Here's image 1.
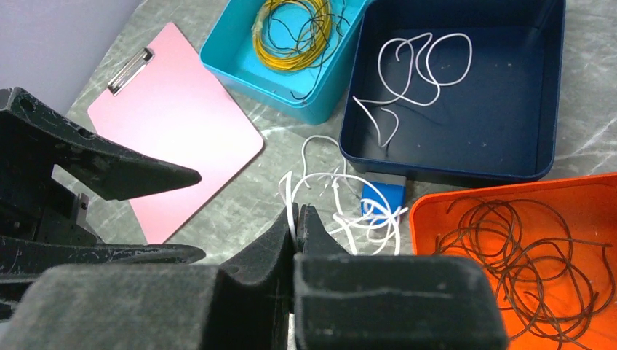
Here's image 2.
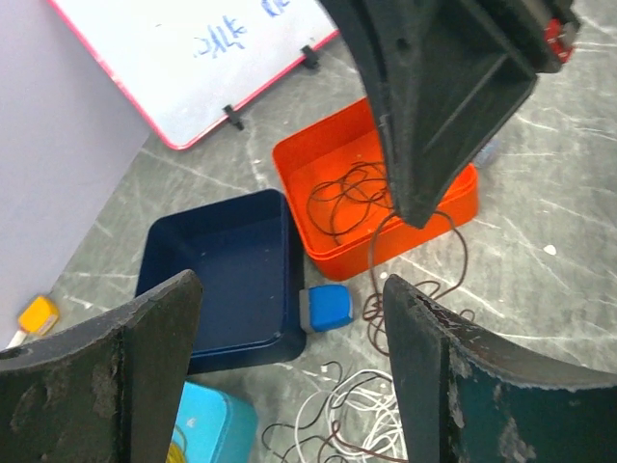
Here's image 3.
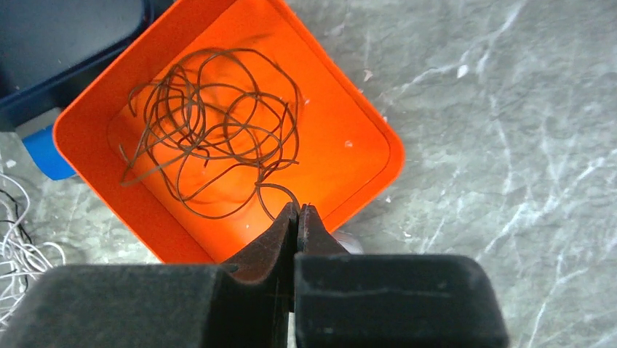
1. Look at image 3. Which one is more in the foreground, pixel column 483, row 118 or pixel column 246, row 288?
pixel column 246, row 288
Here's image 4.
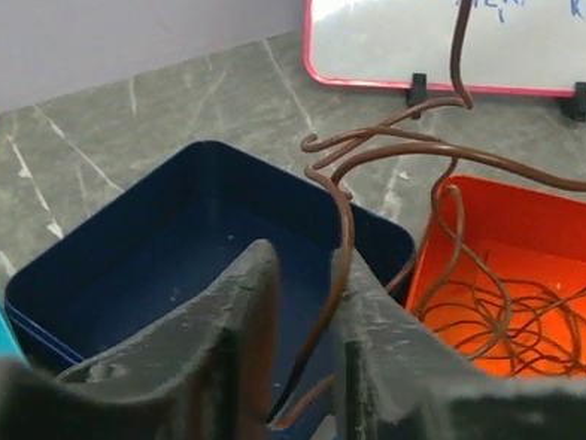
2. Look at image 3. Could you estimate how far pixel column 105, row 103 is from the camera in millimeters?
238 mm
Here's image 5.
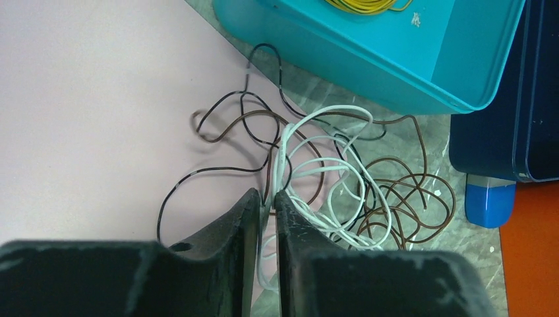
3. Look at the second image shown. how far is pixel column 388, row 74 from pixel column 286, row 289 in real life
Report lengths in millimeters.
276 mm
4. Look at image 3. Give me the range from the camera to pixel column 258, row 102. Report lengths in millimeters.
262 mm
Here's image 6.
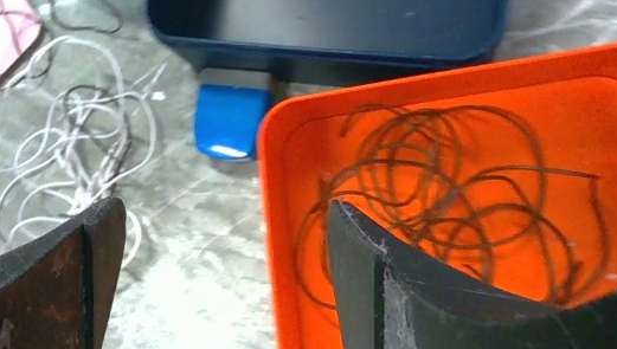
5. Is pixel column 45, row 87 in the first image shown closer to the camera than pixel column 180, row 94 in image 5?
no
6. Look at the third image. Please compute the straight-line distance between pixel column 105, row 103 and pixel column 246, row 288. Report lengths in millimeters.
255 mm
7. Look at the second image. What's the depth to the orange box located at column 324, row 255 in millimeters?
411 mm
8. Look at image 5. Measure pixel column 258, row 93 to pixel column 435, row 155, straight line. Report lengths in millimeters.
173 mm
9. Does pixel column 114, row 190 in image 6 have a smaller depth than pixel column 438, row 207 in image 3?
no
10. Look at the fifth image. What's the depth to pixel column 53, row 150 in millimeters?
147 mm
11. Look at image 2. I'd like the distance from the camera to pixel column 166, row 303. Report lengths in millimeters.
114 mm
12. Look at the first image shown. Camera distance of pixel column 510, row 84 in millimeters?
326 mm
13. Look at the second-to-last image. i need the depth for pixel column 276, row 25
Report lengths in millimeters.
146 mm
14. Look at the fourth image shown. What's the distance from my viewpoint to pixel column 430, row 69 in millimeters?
581 mm
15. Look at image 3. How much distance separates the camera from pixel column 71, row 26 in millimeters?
259 mm
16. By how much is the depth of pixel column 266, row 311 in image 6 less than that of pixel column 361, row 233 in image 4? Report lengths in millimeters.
137 mm
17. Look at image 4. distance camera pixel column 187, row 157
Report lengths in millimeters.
462 mm
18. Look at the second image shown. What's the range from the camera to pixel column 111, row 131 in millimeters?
675 mm
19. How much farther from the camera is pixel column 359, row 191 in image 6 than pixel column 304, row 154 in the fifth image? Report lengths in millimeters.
88 mm
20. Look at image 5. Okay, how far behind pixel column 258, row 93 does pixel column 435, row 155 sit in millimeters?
68 mm
